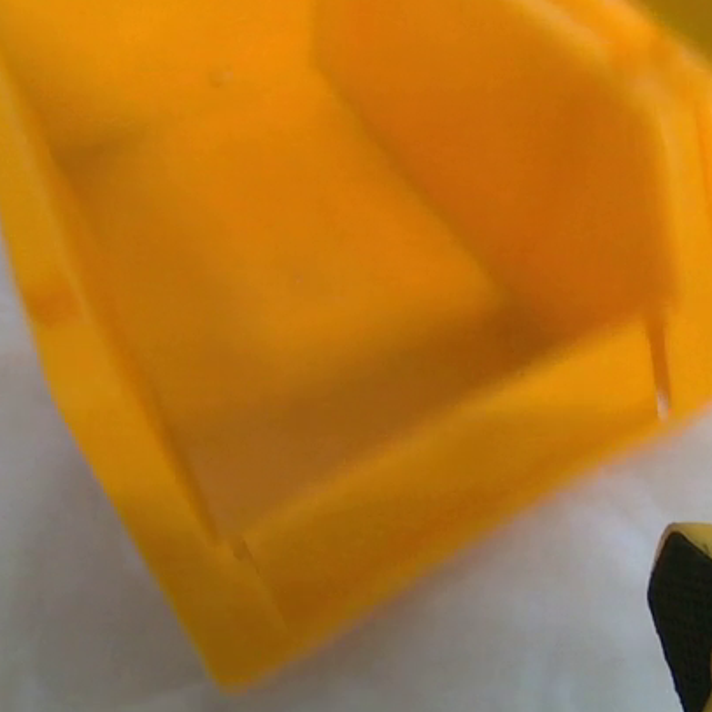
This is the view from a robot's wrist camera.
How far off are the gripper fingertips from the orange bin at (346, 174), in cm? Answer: 14.9 cm
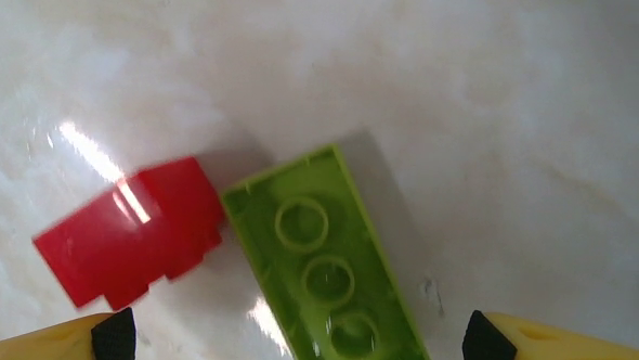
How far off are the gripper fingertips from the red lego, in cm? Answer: 4.0 cm
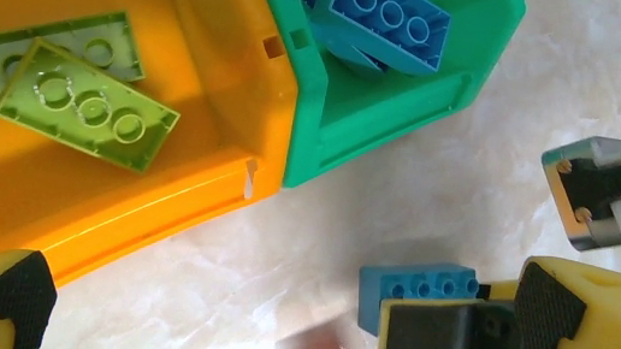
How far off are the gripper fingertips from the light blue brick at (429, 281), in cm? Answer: 17.8 cm
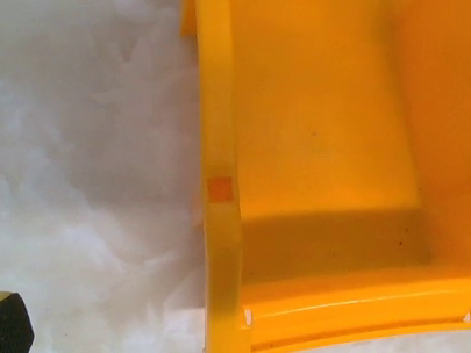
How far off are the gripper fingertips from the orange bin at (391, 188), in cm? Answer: 14.5 cm
